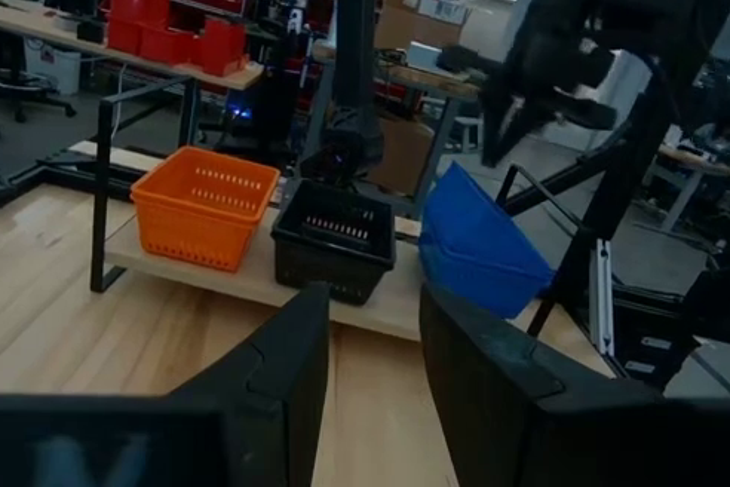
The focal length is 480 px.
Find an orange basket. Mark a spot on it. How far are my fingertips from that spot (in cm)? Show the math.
Where the fingertips would meet: pixel (383, 308), depth: about 11.0 cm
Orange basket: pixel (189, 213), depth: about 41.5 cm
Forward = object depth - fingertip depth = 41.5 - 11.0 = 30.5 cm
Right of the fingertips: about -13.9 cm
Down from the fingertips: about -2.9 cm
Straight-line distance = sqrt(forward^2 + right^2 + down^2) = sqrt(30.5^2 + (-13.9)^2 + (-2.9)^2) = 33.6 cm
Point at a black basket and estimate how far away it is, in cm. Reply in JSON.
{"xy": [337, 248], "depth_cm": 42.5}
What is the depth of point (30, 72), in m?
3.554
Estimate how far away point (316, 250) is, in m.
0.426
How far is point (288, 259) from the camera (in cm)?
43.5
